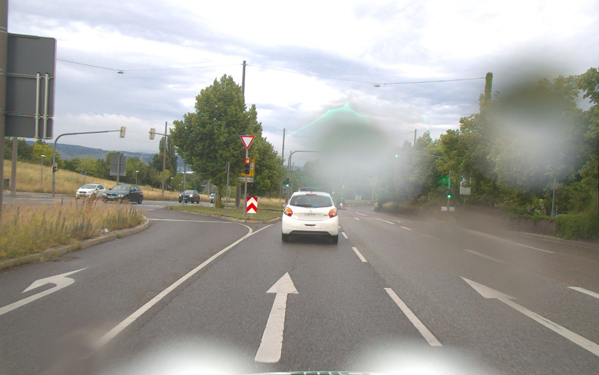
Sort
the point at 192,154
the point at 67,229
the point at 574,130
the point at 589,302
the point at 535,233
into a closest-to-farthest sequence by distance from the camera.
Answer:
the point at 589,302 → the point at 67,229 → the point at 574,130 → the point at 535,233 → the point at 192,154

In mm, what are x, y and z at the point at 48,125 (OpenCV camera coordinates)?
(-6118, -1354, 12062)

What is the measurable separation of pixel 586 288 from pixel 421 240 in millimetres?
8627

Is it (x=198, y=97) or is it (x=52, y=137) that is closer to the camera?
(x=52, y=137)

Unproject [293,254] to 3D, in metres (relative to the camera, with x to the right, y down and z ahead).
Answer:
(-0.26, 1.58, 11.90)

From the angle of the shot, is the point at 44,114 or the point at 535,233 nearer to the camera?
the point at 44,114

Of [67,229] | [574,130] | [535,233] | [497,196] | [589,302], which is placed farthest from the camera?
[497,196]

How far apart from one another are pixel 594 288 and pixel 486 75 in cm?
3566

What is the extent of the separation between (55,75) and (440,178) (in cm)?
4554

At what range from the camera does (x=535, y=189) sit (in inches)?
1172

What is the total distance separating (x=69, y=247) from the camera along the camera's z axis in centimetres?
1115

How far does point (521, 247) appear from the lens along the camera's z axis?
17.2 metres

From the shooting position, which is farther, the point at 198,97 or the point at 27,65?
the point at 198,97

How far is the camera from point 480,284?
8.58 metres

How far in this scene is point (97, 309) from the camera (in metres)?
6.34

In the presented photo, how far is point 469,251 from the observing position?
14151 mm

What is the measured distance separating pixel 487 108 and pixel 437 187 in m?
16.8

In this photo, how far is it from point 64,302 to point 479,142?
35453 millimetres

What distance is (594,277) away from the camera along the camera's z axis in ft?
33.6

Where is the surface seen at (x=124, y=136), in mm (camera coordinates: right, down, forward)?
(-16883, -4294, 47384)

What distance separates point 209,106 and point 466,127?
773 inches

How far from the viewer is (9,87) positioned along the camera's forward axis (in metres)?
11.9

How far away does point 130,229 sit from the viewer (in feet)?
52.4
